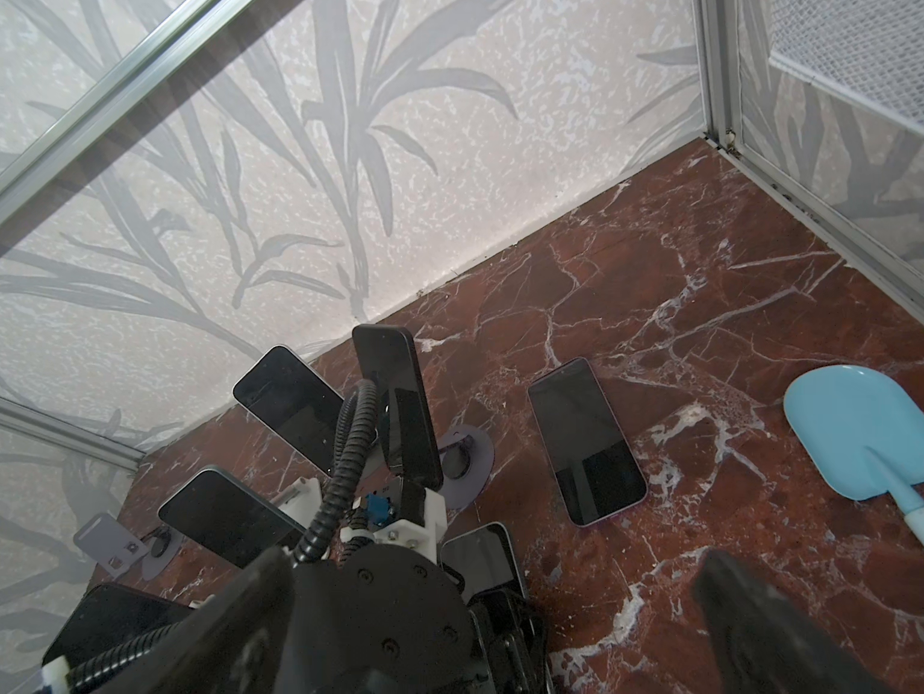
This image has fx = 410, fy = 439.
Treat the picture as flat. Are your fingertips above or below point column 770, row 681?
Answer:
above
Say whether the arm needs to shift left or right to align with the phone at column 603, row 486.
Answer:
right
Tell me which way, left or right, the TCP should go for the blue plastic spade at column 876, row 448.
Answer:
right
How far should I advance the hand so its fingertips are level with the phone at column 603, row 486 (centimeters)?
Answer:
roughly 19.6 cm
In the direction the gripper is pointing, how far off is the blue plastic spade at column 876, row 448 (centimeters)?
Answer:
roughly 15.0 cm
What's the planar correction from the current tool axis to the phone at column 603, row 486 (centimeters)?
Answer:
right 9.3 cm and down 17.5 cm
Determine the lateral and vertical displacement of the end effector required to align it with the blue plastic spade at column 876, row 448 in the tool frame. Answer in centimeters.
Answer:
right 25.4 cm and down 9.5 cm
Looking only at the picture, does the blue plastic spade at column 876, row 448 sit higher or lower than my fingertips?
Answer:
higher
